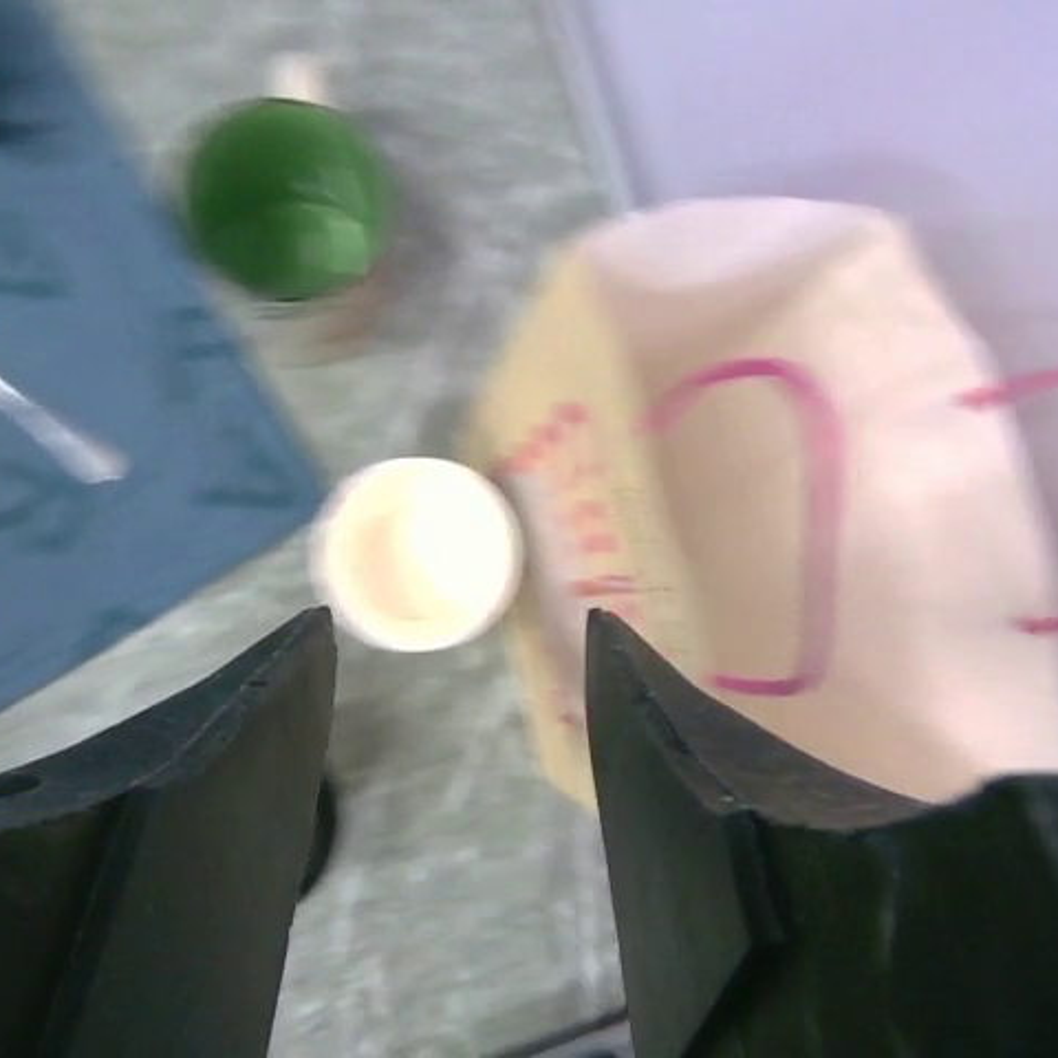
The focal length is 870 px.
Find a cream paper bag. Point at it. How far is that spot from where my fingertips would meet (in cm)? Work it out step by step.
Where the fingertips would meet: at (454, 632), depth ≈ 14.9 cm
Cream paper bag: at (737, 446), depth ≈ 36.4 cm
Ahead = object depth - fingertip depth = 36.4 - 14.9 = 21.5 cm
Right of the fingertips ≈ 11.1 cm
Down from the fingertips ≈ -5.1 cm
Total distance = sqrt(ahead^2 + right^2 + down^2) = sqrt(21.5^2 + 11.1^2 + (-5.1)^2) = 24.7 cm
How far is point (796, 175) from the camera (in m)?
0.41
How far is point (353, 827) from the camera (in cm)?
49.3
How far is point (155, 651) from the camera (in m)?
0.49
